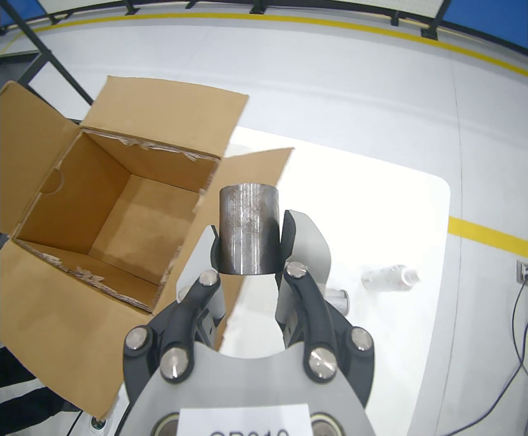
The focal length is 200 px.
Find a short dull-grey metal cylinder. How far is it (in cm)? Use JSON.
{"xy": [250, 238], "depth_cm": 10.9}
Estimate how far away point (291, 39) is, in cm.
158.7
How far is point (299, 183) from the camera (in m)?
0.446
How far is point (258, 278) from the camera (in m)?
0.388
